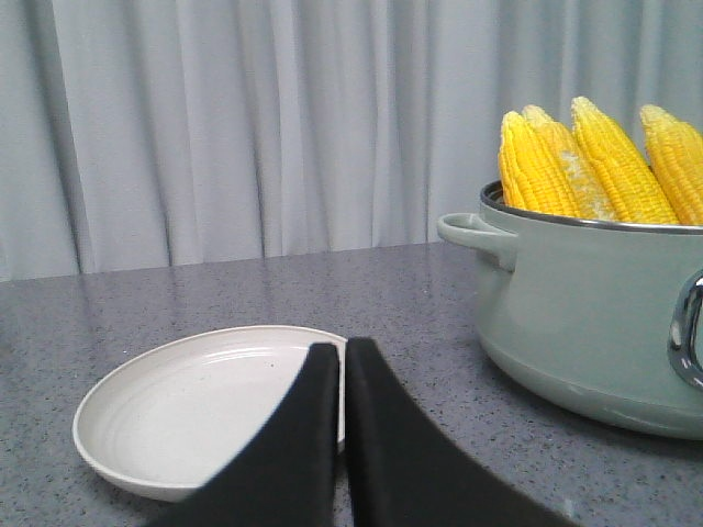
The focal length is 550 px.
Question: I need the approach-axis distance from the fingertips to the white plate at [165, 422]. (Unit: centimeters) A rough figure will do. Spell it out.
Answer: twenty centimetres

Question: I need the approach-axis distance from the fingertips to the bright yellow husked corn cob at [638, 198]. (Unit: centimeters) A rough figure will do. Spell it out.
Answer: thirty-one centimetres

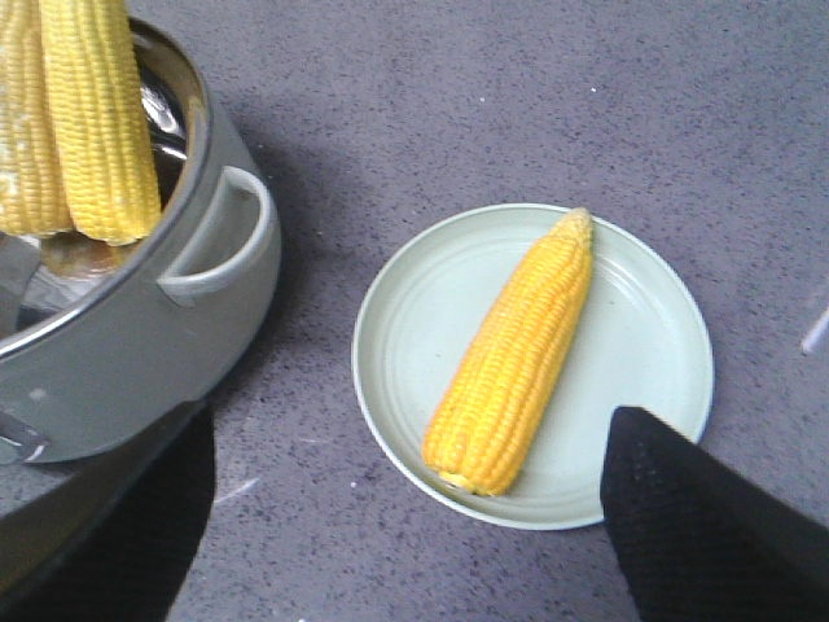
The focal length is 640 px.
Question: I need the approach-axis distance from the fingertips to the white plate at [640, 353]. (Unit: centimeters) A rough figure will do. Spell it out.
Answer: twenty-three centimetres

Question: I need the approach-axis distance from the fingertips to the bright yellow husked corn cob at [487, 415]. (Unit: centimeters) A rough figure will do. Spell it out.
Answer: eighteen centimetres

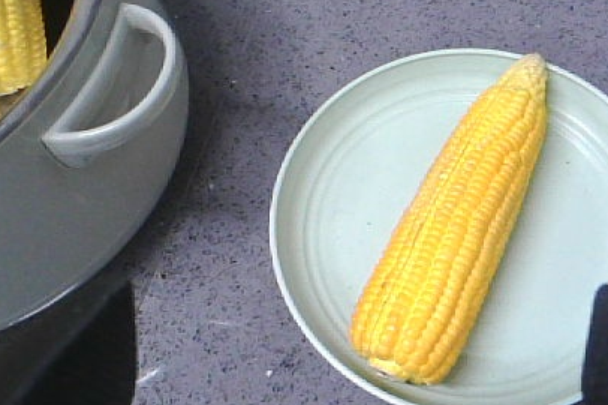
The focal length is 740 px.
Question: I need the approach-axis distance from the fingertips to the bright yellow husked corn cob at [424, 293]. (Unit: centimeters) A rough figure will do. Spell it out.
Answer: eighteen centimetres

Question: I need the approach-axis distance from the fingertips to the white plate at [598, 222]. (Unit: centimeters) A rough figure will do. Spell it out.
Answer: twenty-three centimetres

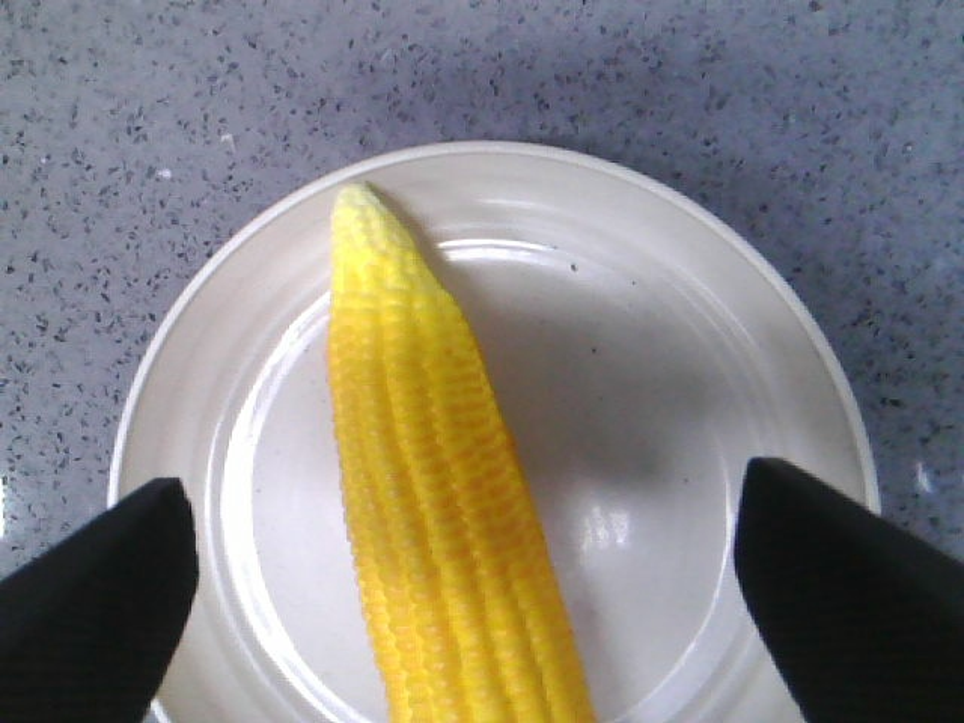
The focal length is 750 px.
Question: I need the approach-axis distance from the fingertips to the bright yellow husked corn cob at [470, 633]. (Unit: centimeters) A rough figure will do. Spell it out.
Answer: three centimetres

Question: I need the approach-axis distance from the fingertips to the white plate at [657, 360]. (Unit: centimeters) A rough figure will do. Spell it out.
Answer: nine centimetres

